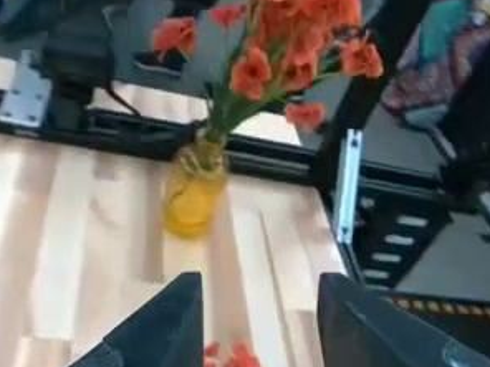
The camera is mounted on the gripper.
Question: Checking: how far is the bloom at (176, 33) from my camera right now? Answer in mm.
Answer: About 422mm.

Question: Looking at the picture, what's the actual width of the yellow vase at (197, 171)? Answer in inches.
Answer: About 2.6in.

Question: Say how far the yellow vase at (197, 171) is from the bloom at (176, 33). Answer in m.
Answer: About 0.189m.

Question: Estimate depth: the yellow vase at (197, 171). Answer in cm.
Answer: About 58.3cm.

